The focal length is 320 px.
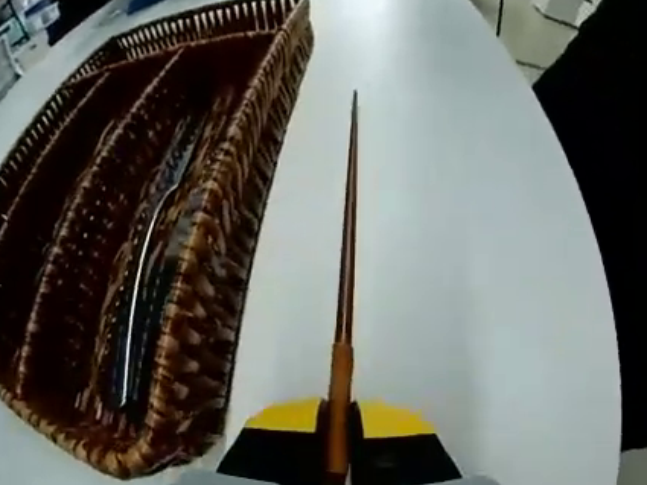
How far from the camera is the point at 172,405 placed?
8.1cm

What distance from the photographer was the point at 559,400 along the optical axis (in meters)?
0.11

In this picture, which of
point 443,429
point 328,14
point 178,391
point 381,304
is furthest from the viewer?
point 328,14

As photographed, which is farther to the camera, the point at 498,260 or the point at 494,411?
the point at 498,260

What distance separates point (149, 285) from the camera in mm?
145

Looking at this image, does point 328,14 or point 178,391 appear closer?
point 178,391

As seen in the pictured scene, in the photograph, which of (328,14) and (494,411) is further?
(328,14)

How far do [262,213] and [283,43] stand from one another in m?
0.12

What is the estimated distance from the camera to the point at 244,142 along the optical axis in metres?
0.13

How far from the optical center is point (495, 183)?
167 mm

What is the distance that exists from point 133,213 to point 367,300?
14.4 centimetres

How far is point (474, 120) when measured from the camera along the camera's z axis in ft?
0.64

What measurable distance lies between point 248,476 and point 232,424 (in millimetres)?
63

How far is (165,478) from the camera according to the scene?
0.10m

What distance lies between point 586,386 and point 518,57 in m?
2.19

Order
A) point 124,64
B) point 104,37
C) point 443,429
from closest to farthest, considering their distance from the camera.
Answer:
point 443,429
point 124,64
point 104,37

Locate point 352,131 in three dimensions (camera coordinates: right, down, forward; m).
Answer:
(0.018, -0.070, 0.194)

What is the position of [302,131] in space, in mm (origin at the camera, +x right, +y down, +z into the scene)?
(-14, -72, 199)

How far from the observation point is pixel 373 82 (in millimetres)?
222

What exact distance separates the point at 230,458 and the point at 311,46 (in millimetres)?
294

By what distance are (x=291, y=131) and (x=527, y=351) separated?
7.33 inches

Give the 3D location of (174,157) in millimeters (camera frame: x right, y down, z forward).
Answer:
(-97, -55, 187)

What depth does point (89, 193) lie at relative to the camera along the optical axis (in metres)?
0.13
